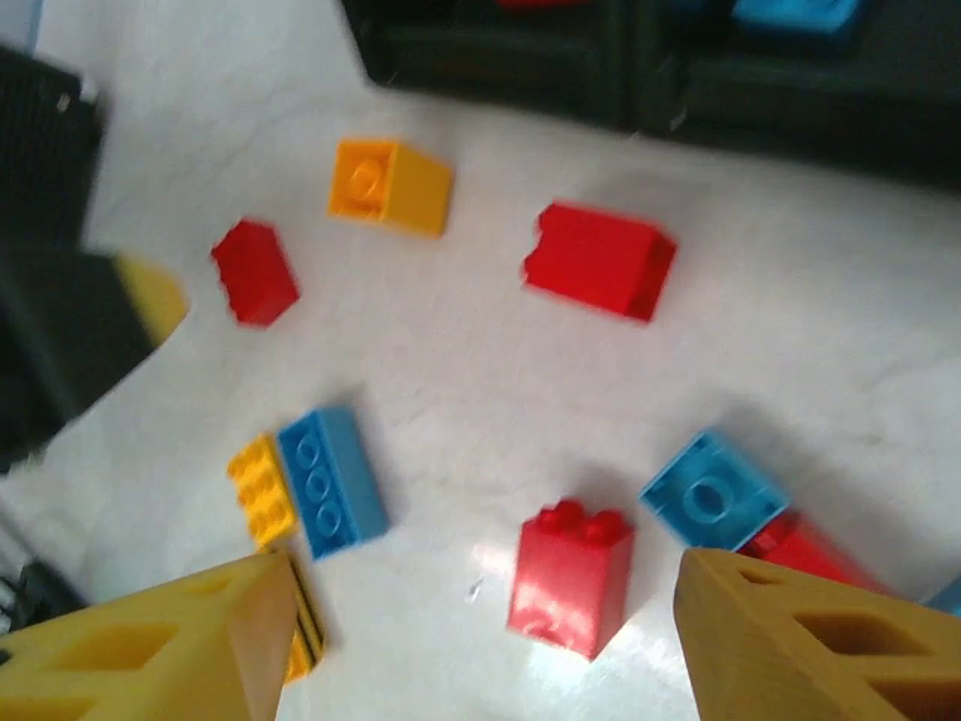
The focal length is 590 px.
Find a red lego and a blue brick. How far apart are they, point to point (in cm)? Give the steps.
Red lego: at (568, 597), depth ≈ 19.4 cm
Blue brick: at (712, 494), depth ≈ 18.4 cm
Offset across the image ≈ 5.6 cm
Depth offset = 19.4 - 18.4 = 1.0 cm
Total distance = √(offset across the image² + depth offset²) = √(5.6² + 1.0²) = 5.7 cm
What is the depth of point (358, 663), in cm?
28.3
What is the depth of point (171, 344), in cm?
36.8
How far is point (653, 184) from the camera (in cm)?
21.4
